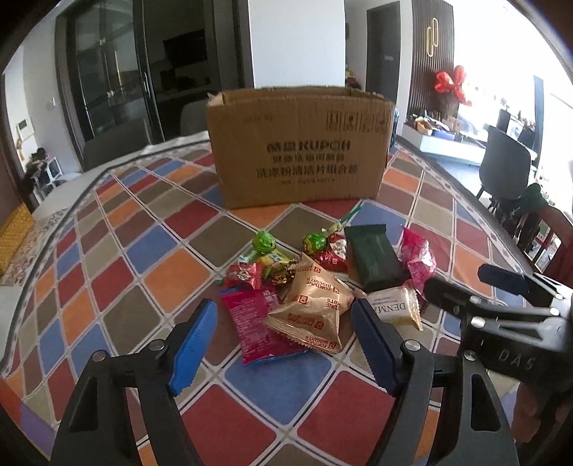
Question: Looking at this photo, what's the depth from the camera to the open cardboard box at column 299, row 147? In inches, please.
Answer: 9.6

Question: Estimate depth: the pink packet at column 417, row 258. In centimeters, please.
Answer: 17.2

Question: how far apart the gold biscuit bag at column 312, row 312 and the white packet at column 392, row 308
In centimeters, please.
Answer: 6.9

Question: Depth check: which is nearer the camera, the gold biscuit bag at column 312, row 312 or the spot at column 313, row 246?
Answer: gold biscuit bag at column 312, row 312

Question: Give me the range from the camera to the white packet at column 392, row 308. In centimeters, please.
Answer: 15.8

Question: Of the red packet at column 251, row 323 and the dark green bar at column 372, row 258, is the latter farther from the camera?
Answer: Yes

